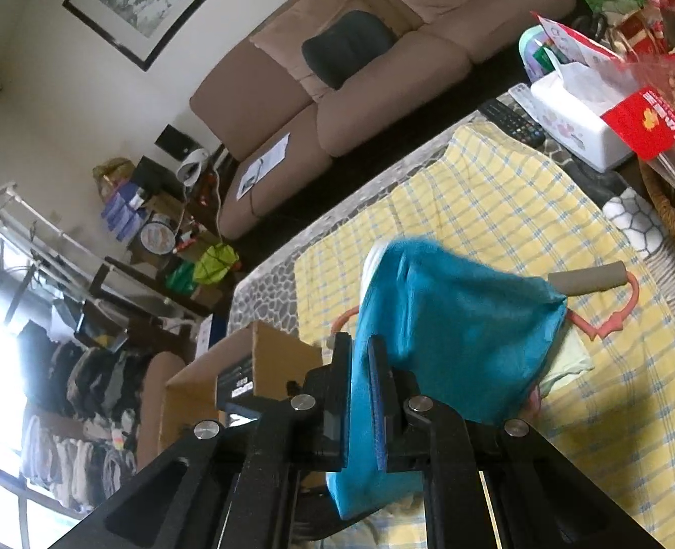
Give me the depth of the white tissue box. In centimeters, please. Answer 'null' if you can't see it. Answer: 27.9 cm
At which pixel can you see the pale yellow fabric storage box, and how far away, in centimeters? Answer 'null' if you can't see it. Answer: null
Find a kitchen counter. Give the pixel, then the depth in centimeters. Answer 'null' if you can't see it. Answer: null
